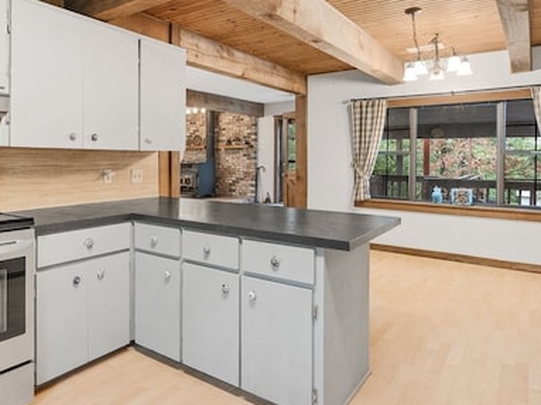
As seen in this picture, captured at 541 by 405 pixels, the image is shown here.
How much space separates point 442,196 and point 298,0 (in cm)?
374

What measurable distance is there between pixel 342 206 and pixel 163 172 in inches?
127

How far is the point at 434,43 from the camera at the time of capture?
4.43m

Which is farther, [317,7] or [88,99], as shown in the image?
[317,7]

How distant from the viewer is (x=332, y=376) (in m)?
2.13

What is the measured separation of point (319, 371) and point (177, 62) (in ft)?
7.77

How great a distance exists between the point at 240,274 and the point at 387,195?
14.3ft

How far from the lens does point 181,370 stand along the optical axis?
8.29ft

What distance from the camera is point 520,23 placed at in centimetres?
317

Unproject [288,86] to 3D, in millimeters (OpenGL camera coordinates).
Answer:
(238, 1626, -5857)

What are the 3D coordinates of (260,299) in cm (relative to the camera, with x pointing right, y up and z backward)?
(-6, -48, -216)

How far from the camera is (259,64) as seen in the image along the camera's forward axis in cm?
502

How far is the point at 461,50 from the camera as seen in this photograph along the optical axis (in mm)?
4992

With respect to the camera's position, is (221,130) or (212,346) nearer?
(212,346)

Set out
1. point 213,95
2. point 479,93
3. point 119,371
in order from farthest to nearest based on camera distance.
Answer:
point 213,95 → point 479,93 → point 119,371

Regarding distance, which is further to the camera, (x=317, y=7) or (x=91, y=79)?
(x=317, y=7)

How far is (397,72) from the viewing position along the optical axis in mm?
5136

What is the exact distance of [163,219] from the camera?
2.44m

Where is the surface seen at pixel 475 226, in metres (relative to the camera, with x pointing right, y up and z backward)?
(2.39, -0.26, -5.39)

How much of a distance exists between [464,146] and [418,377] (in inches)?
149

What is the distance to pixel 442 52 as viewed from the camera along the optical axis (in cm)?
501

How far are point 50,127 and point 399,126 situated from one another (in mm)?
4806

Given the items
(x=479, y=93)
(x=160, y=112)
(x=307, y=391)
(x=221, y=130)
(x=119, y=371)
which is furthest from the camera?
(x=221, y=130)
